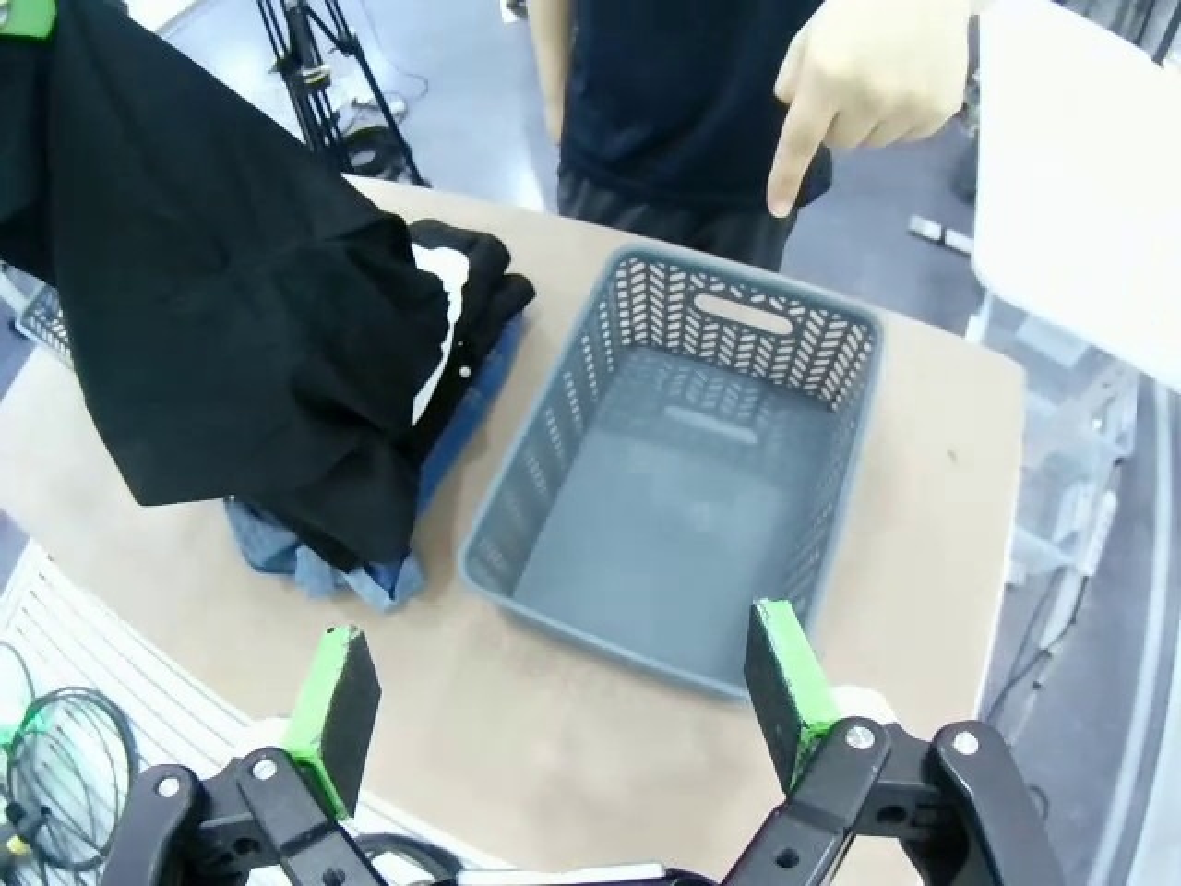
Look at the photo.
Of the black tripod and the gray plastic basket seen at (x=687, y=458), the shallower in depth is the gray plastic basket.
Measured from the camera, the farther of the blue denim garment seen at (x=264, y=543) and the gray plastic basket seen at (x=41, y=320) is the gray plastic basket.
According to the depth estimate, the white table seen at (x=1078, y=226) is 69.9 cm from the camera.
